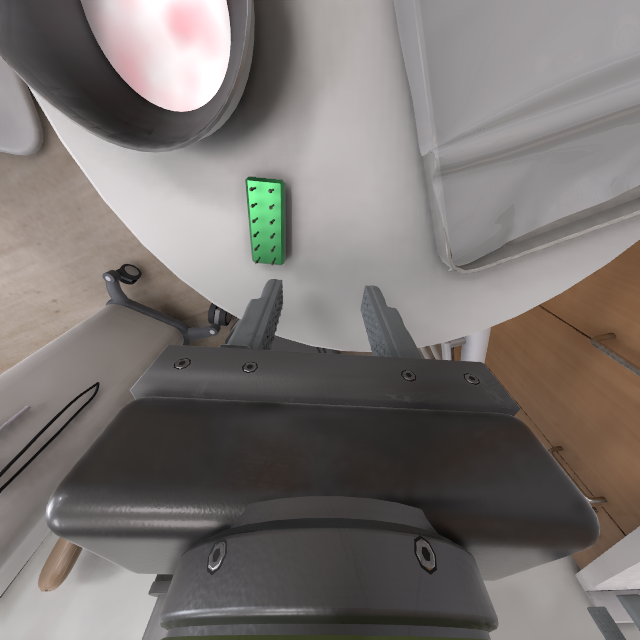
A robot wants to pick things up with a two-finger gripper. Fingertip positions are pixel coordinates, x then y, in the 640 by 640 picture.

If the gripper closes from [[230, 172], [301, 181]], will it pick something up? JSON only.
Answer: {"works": false, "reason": "blocked"}

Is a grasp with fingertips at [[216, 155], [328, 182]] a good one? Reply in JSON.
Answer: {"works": false, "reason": "slips"}

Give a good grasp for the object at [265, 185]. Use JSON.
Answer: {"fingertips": [[236, 220], [299, 226]]}

